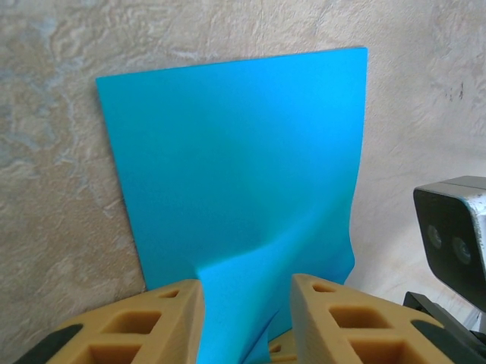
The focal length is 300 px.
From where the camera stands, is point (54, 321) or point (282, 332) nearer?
point (54, 321)

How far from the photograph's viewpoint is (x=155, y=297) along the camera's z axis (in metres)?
0.08

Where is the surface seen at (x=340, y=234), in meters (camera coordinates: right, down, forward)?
(0.048, 0.026, 0.141)

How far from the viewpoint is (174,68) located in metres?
0.07

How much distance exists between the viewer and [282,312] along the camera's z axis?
0.421 ft

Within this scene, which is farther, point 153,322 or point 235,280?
point 235,280

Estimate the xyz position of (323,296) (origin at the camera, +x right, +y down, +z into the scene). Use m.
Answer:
(0.021, 0.029, 0.074)

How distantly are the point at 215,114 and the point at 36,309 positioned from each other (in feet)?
0.20

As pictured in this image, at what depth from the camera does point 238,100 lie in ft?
0.27

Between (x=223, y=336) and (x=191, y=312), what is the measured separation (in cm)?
3.7

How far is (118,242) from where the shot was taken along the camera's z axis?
72mm

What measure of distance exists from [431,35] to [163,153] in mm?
147

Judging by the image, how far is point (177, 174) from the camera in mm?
77

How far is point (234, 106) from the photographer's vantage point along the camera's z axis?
82mm

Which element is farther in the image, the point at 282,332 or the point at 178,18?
the point at 282,332

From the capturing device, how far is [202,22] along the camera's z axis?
0.07 m

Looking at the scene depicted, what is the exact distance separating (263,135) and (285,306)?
0.08m
